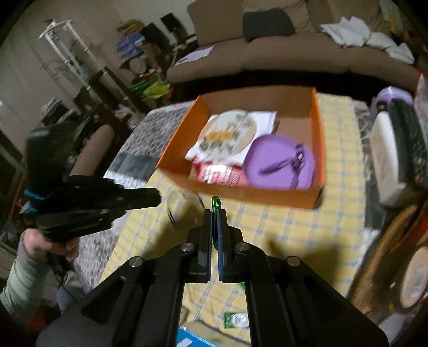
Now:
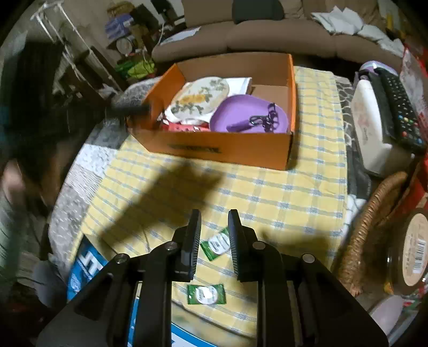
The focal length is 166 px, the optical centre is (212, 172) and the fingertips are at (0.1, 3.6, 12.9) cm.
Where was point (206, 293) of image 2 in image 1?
[241, 318]
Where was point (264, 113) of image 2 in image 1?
[292, 154]
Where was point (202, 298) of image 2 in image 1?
[237, 322]
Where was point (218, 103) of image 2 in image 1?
[247, 143]
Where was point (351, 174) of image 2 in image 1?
[368, 209]
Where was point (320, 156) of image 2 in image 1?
[342, 193]
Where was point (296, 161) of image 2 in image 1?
[321, 201]
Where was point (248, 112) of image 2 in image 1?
[277, 153]
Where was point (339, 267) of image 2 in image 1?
[353, 292]
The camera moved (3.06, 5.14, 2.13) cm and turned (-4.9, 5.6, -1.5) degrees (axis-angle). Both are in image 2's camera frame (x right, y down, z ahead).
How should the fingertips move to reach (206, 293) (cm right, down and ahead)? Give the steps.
Same point in image 1: (241, 318)
Lens distortion: too large to triangulate
Depth by eye ≈ 19.0 cm
Right of the camera ≈ -0.9 cm
Down from the camera ≈ 17.2 cm
Offset = (right, down, depth) - fingertips = (-0.9, 17.2, 19.0) - (0.1, 3.6, 12.9) = (-1.0, 13.6, 6.1) cm
Is that point where the fingertips would close? no
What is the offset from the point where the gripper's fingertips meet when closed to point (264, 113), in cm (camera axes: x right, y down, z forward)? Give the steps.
Same point in image 1: (292, 154)
Lens distortion: too large to triangulate
Depth by eye ≈ 29.1 cm
Right of the camera ≈ 10.1 cm
Down from the camera ≈ -11.3 cm
Offset = (right, down, depth) - fingertips = (10.1, -11.3, 29.1) - (0.1, 3.6, 12.9) = (10.0, -14.9, 16.2) cm
Is that point where the fingertips would close? no
